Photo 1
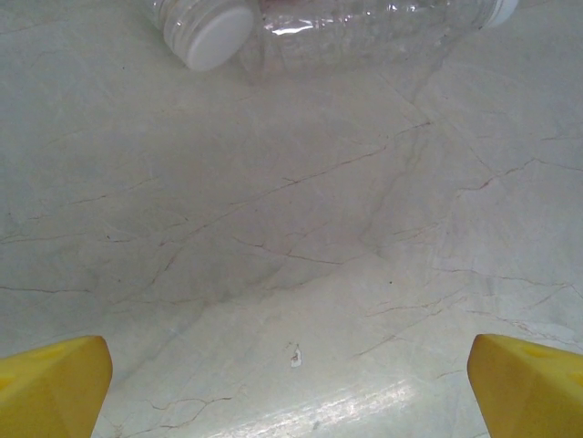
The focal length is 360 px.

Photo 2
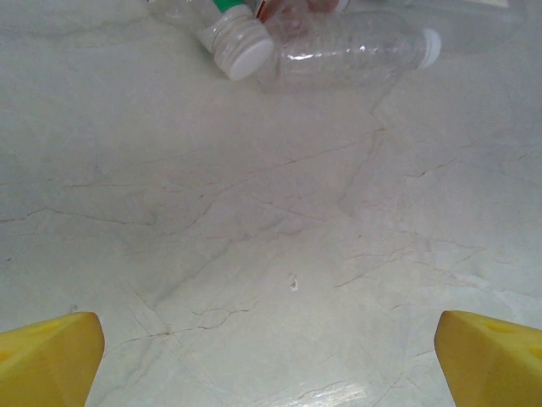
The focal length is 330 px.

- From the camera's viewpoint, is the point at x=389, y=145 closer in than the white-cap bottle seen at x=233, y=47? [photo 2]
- no
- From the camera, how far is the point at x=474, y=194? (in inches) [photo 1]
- 9 inches
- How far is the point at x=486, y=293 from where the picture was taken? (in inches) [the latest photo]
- 11 inches
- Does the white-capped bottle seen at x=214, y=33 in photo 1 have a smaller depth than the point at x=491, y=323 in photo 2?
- no
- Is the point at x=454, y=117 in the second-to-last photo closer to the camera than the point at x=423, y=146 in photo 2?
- yes
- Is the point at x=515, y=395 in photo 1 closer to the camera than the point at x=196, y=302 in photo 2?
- yes
